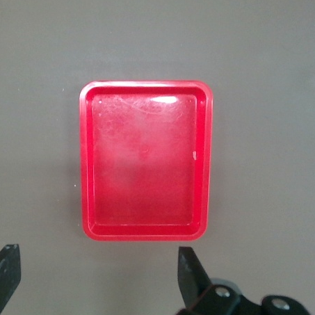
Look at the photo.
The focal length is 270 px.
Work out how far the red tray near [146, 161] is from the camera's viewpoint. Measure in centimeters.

Looks like 57.4 centimeters.

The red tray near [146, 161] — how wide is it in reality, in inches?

10.3 inches or so.

